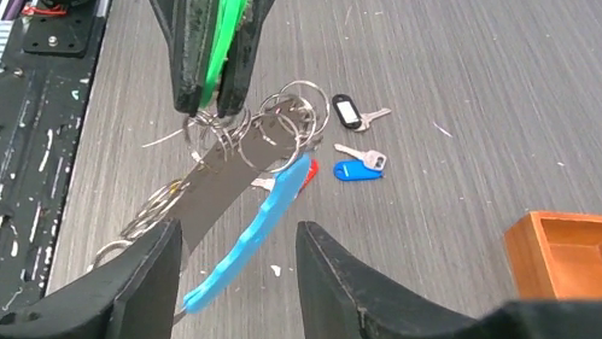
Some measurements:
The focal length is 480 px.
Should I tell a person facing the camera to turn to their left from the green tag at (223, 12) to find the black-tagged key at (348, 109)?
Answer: Yes.
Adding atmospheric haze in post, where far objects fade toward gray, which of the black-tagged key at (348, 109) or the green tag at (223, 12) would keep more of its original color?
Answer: The green tag.
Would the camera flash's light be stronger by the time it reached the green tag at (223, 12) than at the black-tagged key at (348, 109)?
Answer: Yes.
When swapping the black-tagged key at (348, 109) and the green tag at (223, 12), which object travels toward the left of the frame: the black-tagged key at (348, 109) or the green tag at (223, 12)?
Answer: The black-tagged key.
